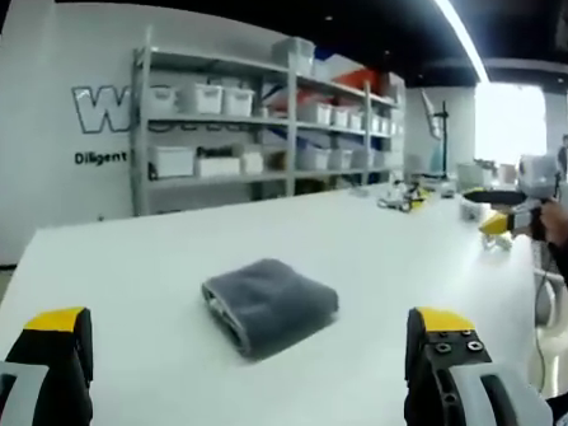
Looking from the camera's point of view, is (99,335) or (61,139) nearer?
(99,335)

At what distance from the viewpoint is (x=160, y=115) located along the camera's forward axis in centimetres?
183.0

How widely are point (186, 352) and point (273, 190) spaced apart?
10.114ft

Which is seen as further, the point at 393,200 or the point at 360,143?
the point at 360,143

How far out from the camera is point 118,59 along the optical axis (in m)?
1.929

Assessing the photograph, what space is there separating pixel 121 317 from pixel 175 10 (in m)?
3.092

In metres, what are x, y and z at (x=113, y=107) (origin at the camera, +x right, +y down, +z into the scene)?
(-1.585, -0.988, 2.028)

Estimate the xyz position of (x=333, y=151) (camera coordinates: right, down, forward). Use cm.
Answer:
(67.6, -80.3, 351.6)

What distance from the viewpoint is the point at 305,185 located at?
351.1 cm

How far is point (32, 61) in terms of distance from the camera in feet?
4.237

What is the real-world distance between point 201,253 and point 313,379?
1.539 ft

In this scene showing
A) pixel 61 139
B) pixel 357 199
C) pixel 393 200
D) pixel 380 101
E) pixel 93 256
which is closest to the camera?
pixel 93 256

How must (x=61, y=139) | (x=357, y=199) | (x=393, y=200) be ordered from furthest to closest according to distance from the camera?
(x=61, y=139)
(x=357, y=199)
(x=393, y=200)

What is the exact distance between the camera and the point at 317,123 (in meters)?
2.996

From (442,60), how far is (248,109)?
13.473 feet

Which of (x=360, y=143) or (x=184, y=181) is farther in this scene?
(x=360, y=143)

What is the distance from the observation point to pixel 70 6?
4.493 feet

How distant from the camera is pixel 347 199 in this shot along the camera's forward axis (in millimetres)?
1446

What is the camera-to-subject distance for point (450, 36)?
2892 mm

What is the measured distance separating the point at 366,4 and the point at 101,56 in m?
3.014

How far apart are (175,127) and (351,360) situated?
8.883 feet

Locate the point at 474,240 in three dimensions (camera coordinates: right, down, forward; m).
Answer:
(0.709, 0.115, 0.809)

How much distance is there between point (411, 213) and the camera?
1.197 metres
